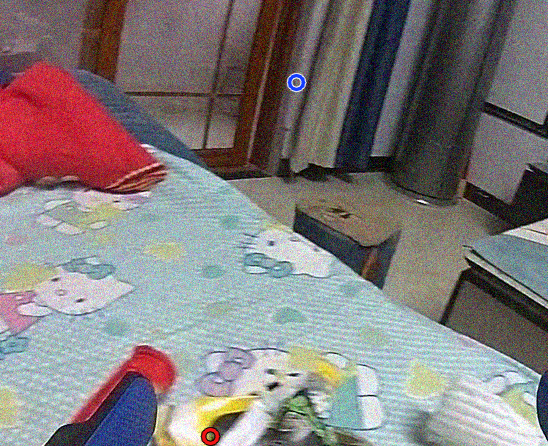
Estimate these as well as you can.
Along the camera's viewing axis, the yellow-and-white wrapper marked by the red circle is 214 mm out.
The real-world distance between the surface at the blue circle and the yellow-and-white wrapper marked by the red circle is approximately 2008 mm.
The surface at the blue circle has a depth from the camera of 2074 mm.
